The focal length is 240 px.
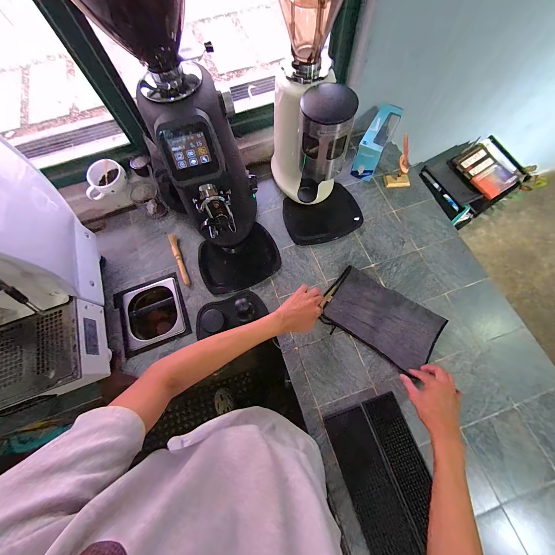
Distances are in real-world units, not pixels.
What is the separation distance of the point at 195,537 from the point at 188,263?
639 mm

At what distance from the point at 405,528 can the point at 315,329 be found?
452mm

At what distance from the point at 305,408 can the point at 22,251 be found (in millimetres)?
788

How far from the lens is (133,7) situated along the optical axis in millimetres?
364

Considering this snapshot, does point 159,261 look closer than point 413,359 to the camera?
No

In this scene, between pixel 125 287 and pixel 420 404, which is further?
pixel 125 287

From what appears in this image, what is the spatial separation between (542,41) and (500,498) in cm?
161.6

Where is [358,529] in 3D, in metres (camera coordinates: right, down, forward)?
(0.174, 0.539, 0.519)

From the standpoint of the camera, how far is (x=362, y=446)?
0.582 metres

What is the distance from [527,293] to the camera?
1716 mm

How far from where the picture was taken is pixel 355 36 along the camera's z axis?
68.0 cm

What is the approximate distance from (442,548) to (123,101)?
1156 millimetres

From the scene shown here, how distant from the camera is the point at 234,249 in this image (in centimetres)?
77.2

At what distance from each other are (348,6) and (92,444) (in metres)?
1.046

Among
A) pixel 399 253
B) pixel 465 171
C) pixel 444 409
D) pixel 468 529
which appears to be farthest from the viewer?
pixel 465 171

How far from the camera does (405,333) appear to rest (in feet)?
2.136

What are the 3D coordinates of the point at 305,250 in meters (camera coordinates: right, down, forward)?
(0.090, -0.087, 0.770)

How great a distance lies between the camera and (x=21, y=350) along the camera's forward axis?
539 millimetres

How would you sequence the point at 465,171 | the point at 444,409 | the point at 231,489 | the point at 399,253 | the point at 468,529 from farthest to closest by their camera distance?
the point at 465,171, the point at 399,253, the point at 444,409, the point at 468,529, the point at 231,489

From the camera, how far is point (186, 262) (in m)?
0.767

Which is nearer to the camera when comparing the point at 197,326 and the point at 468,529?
the point at 468,529

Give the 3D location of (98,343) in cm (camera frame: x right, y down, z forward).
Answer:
(-44.2, 16.2, 59.9)

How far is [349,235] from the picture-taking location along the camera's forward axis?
77.6 cm
